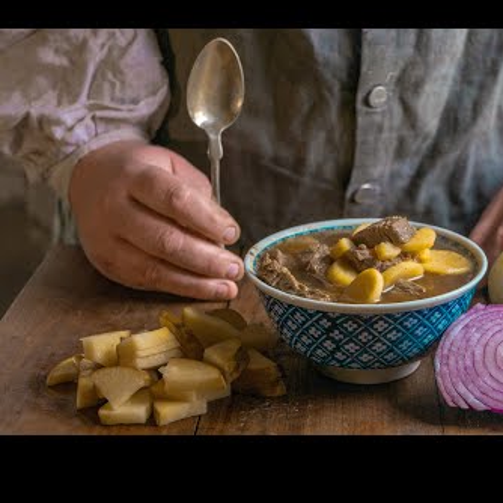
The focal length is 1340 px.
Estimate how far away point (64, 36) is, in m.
1.023
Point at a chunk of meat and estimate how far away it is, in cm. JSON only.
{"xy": [285, 276], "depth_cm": 83.9}
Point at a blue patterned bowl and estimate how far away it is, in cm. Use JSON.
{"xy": [365, 324], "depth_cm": 81.0}
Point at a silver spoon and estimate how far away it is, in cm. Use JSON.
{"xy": [216, 98], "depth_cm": 95.7}
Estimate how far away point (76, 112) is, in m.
1.030
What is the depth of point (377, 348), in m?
0.824
